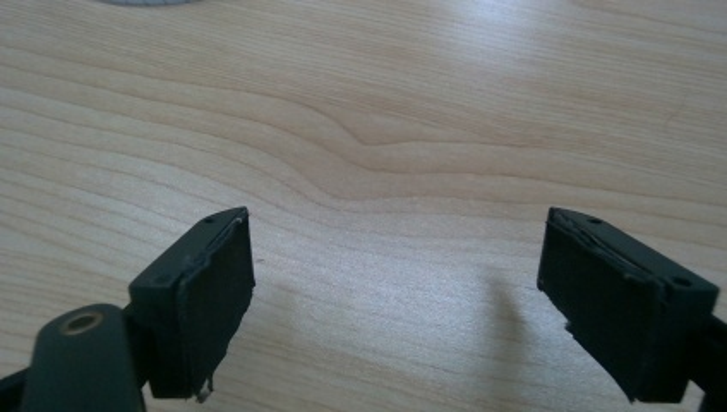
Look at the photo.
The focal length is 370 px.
For the spot at (x=371, y=169) and the spot at (x=396, y=54), whose distance to the camera is larger?
A) the spot at (x=371, y=169)
B) the spot at (x=396, y=54)
B
Is it the spot at (x=156, y=294) or the spot at (x=722, y=296) that's closer to the camera?
A) the spot at (x=722, y=296)
B) the spot at (x=156, y=294)
B
Estimate the distance between the camera and the spot at (x=422, y=78).
A) 43 in
B) 6 in
C) 12 in
D) 22 in
B
Please verify whether the lens is less than 3.8 in from the spot at (x=213, y=100).
A) Yes
B) No
B
